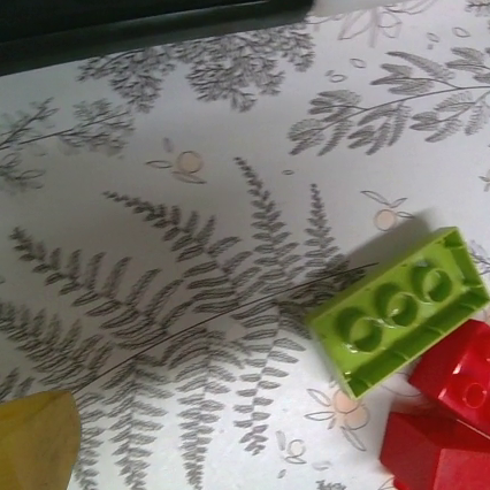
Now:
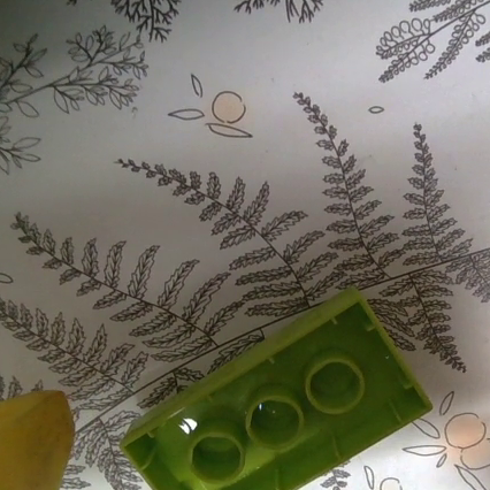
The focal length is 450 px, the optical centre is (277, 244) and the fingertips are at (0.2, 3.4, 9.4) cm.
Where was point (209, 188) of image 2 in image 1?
[172, 216]
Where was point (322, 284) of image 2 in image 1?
[249, 290]
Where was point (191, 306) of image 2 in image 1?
[152, 304]
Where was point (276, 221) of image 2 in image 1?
[219, 243]
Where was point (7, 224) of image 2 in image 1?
[6, 235]
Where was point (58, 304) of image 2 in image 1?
[41, 301]
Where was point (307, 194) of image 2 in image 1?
[241, 225]
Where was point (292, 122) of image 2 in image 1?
[233, 176]
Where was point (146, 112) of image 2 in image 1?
[129, 160]
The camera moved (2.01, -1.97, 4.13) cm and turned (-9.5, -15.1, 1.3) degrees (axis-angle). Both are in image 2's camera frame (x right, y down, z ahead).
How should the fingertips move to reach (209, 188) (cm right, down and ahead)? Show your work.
Match in image 1: (172, 216)
Lens distortion: small
With the camera's turn undone = (172, 216) rotated by (9.5, 15.1, -1.3) degrees = (290, 142)
Disparity in x = 290 - 209 = 81 px
Pixels from centre = 290 - 277 = 13 px
Depth = (focal length × move right - pixels from centre × move ahead) / disparity = (450 × 2.01 - 13 × 4.13) / 81 = (904.5 - 53.69) / 81 = 850.81 / 81 = 10.5 cm
Right of the camera = (x - centre x) × depth / focal length = (209 - 277) × 10.5 / 450 = -1.6 cm
Down from the camera = (y - centre y) × depth / focal length = (188 - 244) × 10.5 / 450 = -1.3 cm
From the fingertips = (right, down, depth) - fingertips = (-1.6, -1.3, 10.5) - (0.2, 3.4, 9.4) = (-1.8, -4.7, 1.1) cm
Would closing now pinch that exact spot? no
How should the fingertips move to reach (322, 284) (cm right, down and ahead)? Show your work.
Match in image 1: (249, 290)
Lens distortion: small
With the camera's turn undone = (249, 290) rotated by (9.5, 15.1, -1.3) degrees = (369, 214)
Disparity in y = 214 - 284 = -70 px
Pixels from centre = 214 - 244 = -30 px
Depth = (focal length × move down - pixels from centre × move ahead) / disparity = (450 × (-1.97) - (-30) × 4.13) / (-70) = (-886.5 - (-123.9)) / (-70) = -762.6 / (-70) = 10.9 cm
Right of the camera = (x - centre x) × depth / focal length = (322 - 277) × 10.9 / 450 = 1.1 cm
Down from the camera = (y - centre y) × depth / focal length = (284 - 244) × 10.9 / 450 = 1.0 cm
From the fingertips = (right, down, depth) - fingertips = (1.1, 1.0, 10.9) - (0.2, 3.4, 9.4) = (0.9, -2.4, 1.5) cm
Would closing now pinch that exact spot? no
